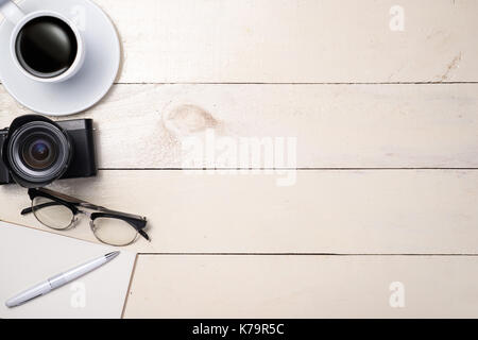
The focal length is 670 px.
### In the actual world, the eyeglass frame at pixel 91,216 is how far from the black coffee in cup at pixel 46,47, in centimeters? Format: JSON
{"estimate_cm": 18.6}

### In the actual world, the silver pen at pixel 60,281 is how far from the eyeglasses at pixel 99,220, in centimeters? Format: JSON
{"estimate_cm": 8.1}

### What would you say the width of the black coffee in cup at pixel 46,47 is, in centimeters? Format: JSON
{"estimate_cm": 6.4}

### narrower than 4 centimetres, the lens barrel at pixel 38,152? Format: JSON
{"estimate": false}

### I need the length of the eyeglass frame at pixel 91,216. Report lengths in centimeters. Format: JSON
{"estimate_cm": 14.0}

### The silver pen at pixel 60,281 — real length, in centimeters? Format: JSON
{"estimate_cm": 13.8}

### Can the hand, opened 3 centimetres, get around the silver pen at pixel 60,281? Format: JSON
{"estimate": true}

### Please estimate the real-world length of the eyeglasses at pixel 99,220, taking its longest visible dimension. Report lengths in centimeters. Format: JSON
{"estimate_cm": 13.5}

